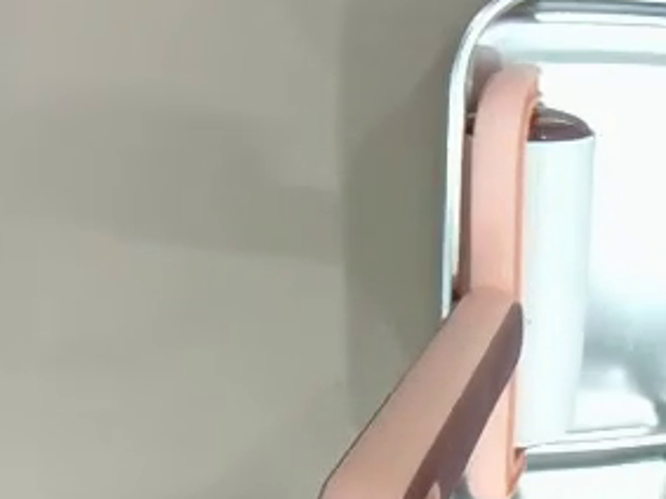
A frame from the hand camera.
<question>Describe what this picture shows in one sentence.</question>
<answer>A white cylinder with a dark reddish-brown end lies along the side of a shiny metal tray, with a pink T-shaped piece over its edge.</answer>
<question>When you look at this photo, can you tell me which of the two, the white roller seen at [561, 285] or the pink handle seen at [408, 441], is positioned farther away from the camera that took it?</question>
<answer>The white roller.</answer>
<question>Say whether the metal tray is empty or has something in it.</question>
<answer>It has something in it.</answer>
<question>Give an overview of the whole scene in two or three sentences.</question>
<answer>A shiny metal tray with rounded corners sits at the right on a plain grey-beige surface. Inside it, near the left rim, is a white cylinder with a dark reddish end, and a pink bar crosses in from the bottom to meet a long pink piece beside it. The left side of the view is bare apart from soft shadows.</answer>
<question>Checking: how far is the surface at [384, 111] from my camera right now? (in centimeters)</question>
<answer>27.7 cm.</answer>
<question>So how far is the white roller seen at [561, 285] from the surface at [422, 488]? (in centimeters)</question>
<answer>11.4 cm.</answer>
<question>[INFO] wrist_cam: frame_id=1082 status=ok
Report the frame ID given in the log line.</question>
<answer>1082</answer>
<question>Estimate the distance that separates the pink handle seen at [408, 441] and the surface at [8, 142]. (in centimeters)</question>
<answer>18.6 cm.</answer>
